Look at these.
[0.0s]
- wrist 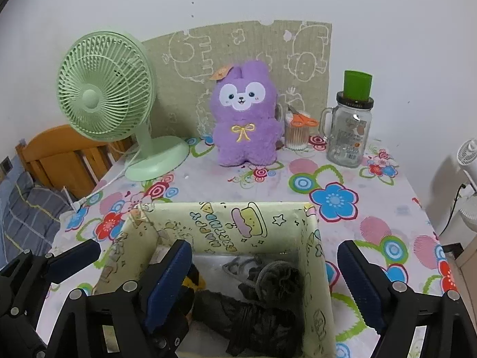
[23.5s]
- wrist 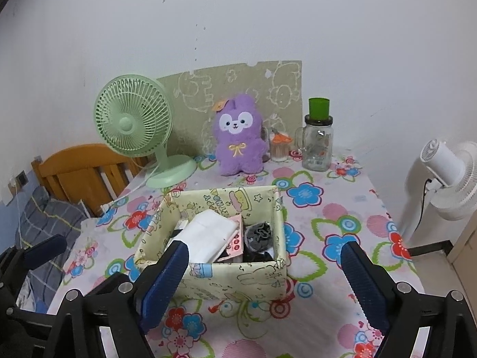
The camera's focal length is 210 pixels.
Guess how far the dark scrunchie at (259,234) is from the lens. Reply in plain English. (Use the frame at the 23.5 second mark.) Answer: It's roughly 11.9 inches from the lens.
